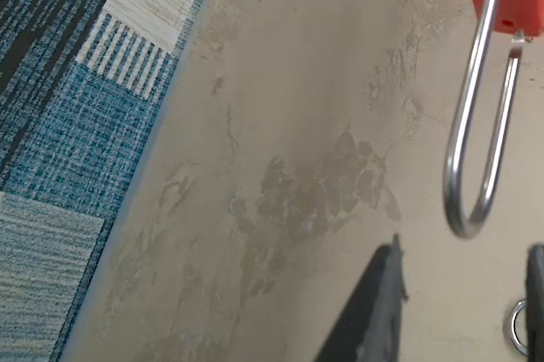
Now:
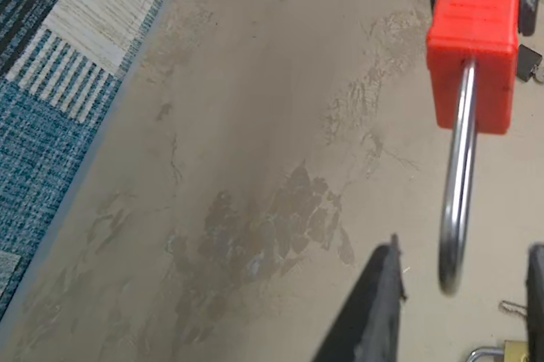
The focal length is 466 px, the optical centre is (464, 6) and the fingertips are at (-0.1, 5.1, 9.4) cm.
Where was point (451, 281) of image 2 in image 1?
[461, 225]
